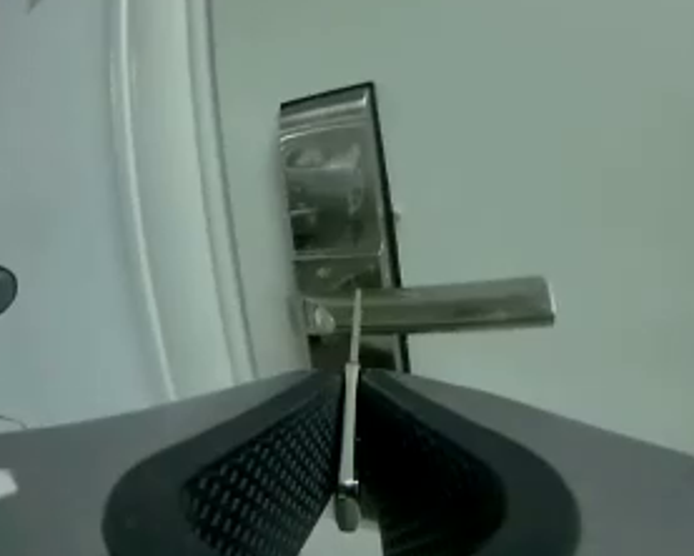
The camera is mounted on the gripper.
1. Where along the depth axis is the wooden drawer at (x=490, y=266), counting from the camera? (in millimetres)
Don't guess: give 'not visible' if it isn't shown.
not visible
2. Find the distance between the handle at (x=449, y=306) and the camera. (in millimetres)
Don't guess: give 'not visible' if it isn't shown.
167
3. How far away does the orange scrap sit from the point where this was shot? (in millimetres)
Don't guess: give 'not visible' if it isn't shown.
not visible
